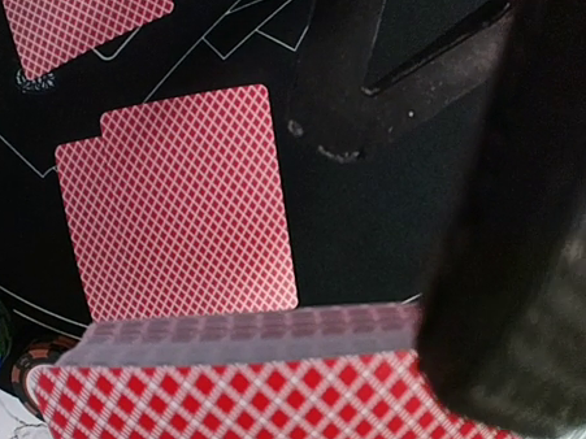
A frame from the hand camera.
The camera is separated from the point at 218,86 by 6.1 in.
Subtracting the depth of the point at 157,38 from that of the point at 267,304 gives 1.0 in.
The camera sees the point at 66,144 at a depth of 5.9 in.
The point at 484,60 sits 3.2 in from the camera.
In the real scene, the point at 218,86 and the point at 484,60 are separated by 3.9 in, point to point.
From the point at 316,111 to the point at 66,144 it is 4.5 in.
